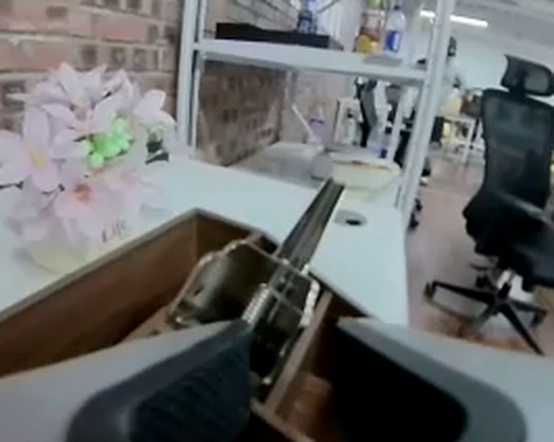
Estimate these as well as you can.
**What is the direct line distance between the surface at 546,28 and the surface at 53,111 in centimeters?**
About 565.0 cm.

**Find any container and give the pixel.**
48,315

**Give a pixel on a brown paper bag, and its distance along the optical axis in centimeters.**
I don't see a brown paper bag.

